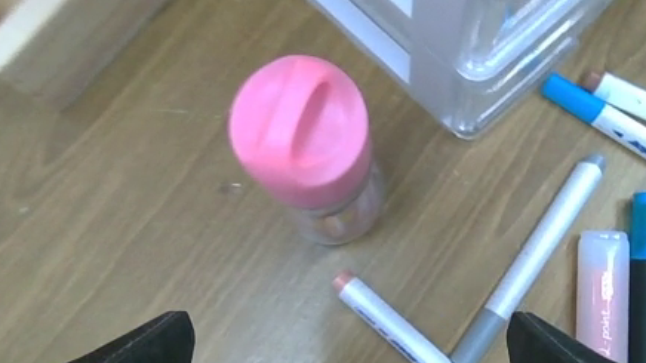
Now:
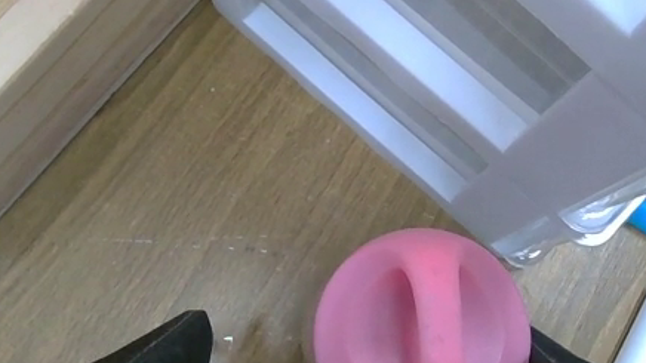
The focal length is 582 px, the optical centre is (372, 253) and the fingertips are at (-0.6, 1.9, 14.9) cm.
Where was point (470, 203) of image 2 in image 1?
[416, 78]
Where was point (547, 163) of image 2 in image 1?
[431, 18]
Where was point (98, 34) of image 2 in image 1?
out of view
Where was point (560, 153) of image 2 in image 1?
[432, 5]
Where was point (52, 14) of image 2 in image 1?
out of view
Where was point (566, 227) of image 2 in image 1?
[461, 77]
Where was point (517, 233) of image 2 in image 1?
[447, 99]
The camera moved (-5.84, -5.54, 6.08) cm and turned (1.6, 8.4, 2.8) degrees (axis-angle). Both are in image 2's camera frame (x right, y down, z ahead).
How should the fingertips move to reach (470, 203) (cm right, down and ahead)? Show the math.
Same point in image 1: (416, 78)
Lens distortion: small
With the camera's turn undone = (416, 78) rotated by (-1.6, -8.4, -2.8) degrees = (322, 96)
Parallax in x = 322 - 470 = -148 px
Pixels from centre = 322 - 372 = -50 px
Depth = (focal length · move right - pixels from centre · move ahead) / parallax = (582 · (-5.84) - (-50) · 6.08) / (-148) = (-3398.88 - (-304)) / (-148) = -3094.88 / (-148) = 20.9 cm
Right of the camera = (x - centre x) · depth / focal length = (470 - 372) · 20.9 / 582 = 3.5 cm
Down from the camera = (y - centre y) · depth / focal length = (203 - 253) · 20.9 / 582 = -1.8 cm
From the fingertips = (right, down, depth) - fingertips = (3.5, -1.8, 20.9) - (-0.6, 1.9, 14.9) = (4.1, -3.7, 6.0) cm
Between the fingers? no
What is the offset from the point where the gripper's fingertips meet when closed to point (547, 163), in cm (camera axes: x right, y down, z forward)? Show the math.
Same point in image 1: (431, 18)
Lens distortion: small
With the camera's turn undone = (431, 18) rotated by (-1.6, -8.4, -2.8) degrees = (334, 37)
Parallax in x = 334 - 547 = -213 px
Pixels from centre = 334 - 372 = -38 px
Depth = (focal length · move right - pixels from centre · move ahead) / parallax = (582 · (-5.84) - (-38) · 6.08) / (-213) = (-3398.88 - (-231.04)) / (-213) = -3167.84 / (-213) = 14.9 cm
Right of the camera = (x - centre x) · depth / focal length = (547 - 372) · 14.9 / 582 = 4.5 cm
Down from the camera = (y - centre y) · depth / focal length = (163 - 253) · 14.9 / 582 = -2.3 cm
From the fingertips = (right, down, depth) - fingertips = (4.5, -2.3, 14.9) - (-0.6, 1.9, 14.9) = (5.1, -4.2, 0.0) cm
Between the fingers? no
